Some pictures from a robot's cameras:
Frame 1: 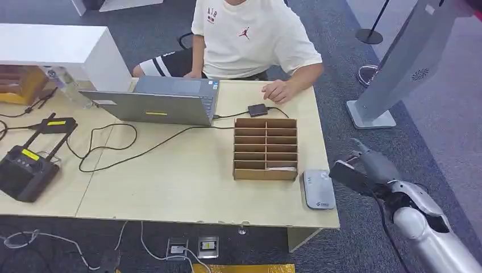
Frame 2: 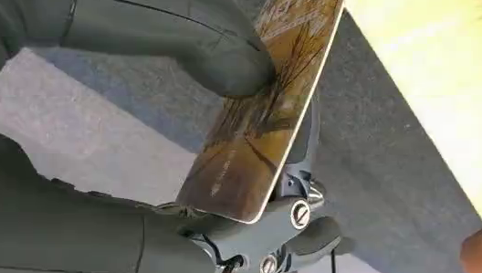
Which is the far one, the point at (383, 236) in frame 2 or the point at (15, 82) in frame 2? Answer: point at (383, 236) in frame 2
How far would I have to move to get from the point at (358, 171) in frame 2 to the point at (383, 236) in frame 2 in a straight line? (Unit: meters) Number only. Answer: 0.69
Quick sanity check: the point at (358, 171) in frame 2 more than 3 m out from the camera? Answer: no
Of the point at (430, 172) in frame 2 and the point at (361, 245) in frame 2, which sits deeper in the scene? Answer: point at (361, 245) in frame 2
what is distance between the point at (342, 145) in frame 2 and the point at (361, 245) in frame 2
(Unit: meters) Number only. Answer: 0.97
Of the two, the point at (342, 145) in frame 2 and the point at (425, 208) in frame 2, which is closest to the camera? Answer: point at (342, 145) in frame 2
